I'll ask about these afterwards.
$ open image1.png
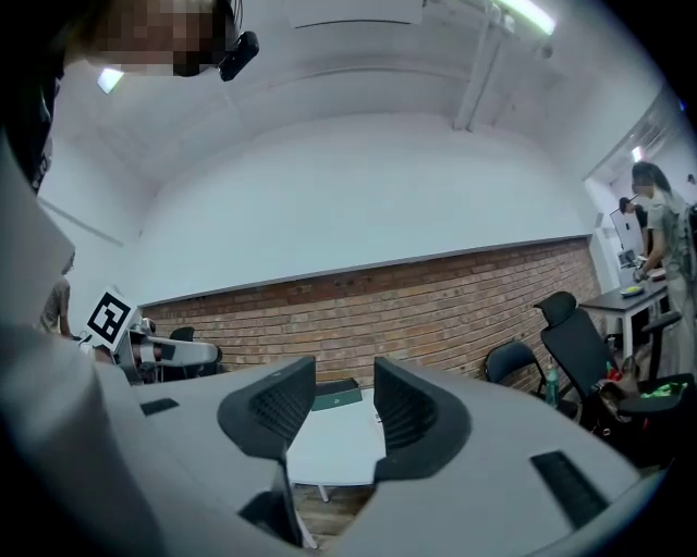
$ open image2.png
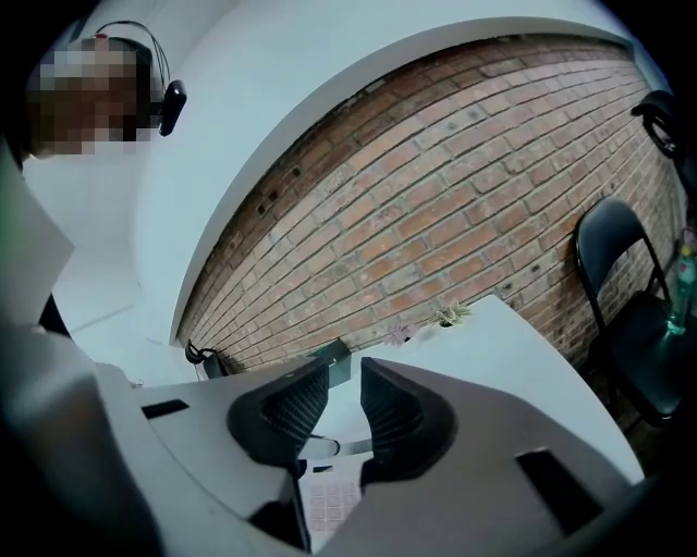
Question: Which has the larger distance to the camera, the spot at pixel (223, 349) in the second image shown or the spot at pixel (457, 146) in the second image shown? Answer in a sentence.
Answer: Of the spot at pixel (223, 349) in the second image shown and the spot at pixel (457, 146) in the second image shown, the more distant from the viewpoint is the spot at pixel (223, 349) in the second image shown.

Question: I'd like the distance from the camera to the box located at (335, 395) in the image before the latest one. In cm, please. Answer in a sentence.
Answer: Looking through the camera, the box located at (335, 395) in the image before the latest one is about 66.8 cm away.

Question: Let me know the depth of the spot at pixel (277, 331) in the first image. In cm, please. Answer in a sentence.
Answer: Measured from the camera, the spot at pixel (277, 331) in the first image is 95.9 cm away.

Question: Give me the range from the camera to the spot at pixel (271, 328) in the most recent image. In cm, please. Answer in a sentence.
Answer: The spot at pixel (271, 328) in the most recent image sits 69.5 cm from the camera.

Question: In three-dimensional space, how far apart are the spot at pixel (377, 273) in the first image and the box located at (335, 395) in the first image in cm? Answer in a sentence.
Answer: A straight line from the spot at pixel (377, 273) in the first image to the box located at (335, 395) in the first image would be 71.1 cm long.

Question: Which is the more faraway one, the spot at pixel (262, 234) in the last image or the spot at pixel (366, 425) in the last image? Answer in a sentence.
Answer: When the spot at pixel (262, 234) in the last image and the spot at pixel (366, 425) in the last image are compared by camera distance, the farther is the spot at pixel (262, 234) in the last image.

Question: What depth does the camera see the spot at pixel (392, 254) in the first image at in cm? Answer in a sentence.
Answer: By my estimate, the spot at pixel (392, 254) in the first image is 89.1 cm from the camera.

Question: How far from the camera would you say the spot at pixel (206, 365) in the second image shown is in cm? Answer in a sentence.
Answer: The spot at pixel (206, 365) in the second image shown lies at roughly 87.6 cm from the camera.

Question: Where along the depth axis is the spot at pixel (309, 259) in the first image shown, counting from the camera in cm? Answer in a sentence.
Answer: The spot at pixel (309, 259) in the first image shown sits 91.4 cm from the camera.

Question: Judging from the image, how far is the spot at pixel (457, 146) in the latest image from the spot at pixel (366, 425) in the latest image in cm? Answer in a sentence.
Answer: Going straight from the spot at pixel (457, 146) in the latest image to the spot at pixel (366, 425) in the latest image covers 69.8 cm.

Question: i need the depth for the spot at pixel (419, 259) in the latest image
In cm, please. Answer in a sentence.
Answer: The range from the camera to the spot at pixel (419, 259) in the latest image is 43.5 cm.

